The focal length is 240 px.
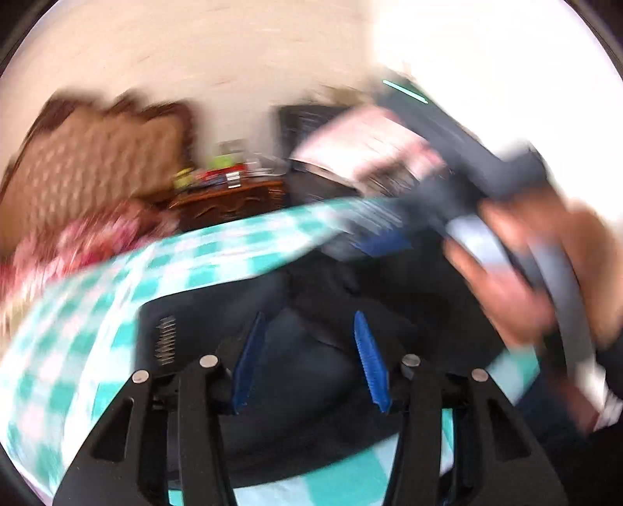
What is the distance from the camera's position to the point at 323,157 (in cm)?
99.6

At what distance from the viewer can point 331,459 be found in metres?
0.118

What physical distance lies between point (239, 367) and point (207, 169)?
1.388 meters

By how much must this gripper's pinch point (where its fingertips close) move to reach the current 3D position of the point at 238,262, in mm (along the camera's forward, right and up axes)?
(259, -122, 25)

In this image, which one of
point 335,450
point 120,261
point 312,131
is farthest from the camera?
point 312,131

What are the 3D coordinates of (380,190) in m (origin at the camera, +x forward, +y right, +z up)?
(0.826, 0.250, 0.238)

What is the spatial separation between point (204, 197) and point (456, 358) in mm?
1098

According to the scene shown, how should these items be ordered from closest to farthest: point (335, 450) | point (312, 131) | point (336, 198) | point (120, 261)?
point (335, 450) < point (120, 261) < point (336, 198) < point (312, 131)

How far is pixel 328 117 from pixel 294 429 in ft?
4.474

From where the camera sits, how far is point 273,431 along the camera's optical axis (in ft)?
0.452

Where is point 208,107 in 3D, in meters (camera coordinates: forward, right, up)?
(1.183, -0.641, 0.930)

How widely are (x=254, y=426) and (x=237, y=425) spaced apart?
13 mm

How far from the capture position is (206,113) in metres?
1.198

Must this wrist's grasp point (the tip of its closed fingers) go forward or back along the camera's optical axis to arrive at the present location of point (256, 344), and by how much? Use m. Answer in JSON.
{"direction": "back", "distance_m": 0.037}

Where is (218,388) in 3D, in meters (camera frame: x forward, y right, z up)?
(0.064, -0.029, -0.042)

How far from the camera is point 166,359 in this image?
17.0 cm

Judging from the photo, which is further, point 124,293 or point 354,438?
point 124,293

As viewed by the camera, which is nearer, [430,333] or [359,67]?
[430,333]

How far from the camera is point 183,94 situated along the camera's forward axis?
107.2 cm

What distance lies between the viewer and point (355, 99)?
1293 mm

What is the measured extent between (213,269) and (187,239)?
0.647 ft

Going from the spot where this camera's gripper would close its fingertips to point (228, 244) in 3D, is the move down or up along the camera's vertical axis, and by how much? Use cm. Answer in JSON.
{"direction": "up", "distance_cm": 5.9}

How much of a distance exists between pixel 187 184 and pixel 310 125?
2.496 ft

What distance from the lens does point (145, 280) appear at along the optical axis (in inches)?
14.34

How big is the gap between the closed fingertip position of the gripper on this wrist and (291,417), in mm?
86

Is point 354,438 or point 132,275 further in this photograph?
point 132,275

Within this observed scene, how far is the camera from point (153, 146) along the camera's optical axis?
1.077 metres
